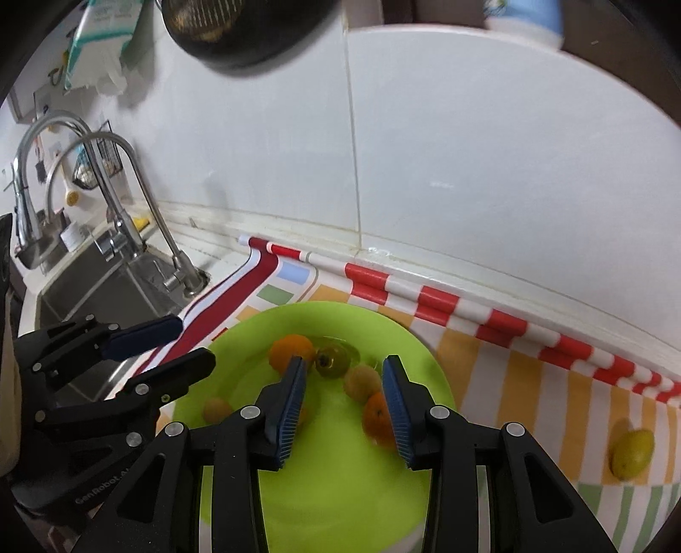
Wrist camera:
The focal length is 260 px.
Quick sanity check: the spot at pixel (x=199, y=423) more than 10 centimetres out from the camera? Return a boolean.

True

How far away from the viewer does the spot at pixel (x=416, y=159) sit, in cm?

17.2 centimetres

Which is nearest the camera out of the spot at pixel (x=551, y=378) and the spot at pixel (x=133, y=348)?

The spot at pixel (x=133, y=348)

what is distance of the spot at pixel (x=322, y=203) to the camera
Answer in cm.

24.8 centimetres

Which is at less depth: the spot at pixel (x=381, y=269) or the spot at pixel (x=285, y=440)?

The spot at pixel (x=285, y=440)

